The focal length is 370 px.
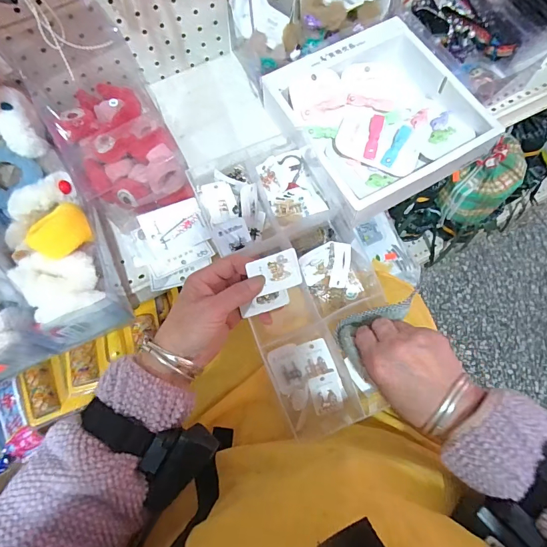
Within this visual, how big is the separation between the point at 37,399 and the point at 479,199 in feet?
3.126

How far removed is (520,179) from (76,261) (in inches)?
31.93

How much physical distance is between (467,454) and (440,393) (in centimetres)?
4.9

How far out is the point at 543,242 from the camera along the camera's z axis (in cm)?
110.6

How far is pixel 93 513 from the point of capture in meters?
0.281

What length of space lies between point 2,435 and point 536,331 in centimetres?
132.7

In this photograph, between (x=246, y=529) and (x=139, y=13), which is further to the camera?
(x=139, y=13)

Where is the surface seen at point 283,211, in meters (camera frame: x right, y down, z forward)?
(0.011, -0.073, 0.434)

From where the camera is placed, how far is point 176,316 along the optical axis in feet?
1.098

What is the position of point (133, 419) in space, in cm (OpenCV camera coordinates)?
(-11.6, 12.1, 30.7)

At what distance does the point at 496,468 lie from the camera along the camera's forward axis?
27.1 cm

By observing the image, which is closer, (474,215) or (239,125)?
(239,125)

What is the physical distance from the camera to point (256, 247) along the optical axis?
0.432 m

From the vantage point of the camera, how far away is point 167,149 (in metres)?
0.474

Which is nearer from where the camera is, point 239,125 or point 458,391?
point 458,391

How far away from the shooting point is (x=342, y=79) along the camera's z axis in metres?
0.507

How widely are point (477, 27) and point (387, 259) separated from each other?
40.8cm

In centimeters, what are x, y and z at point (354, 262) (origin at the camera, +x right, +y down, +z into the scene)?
(17.2, -2.3, 78.6)

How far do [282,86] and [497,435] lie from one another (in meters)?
0.449

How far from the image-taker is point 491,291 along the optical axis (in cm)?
106.6

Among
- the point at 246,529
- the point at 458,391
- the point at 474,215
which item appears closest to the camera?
the point at 246,529

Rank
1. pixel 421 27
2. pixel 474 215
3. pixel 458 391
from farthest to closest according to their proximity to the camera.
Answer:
pixel 474 215 → pixel 421 27 → pixel 458 391

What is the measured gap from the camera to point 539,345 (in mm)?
1017
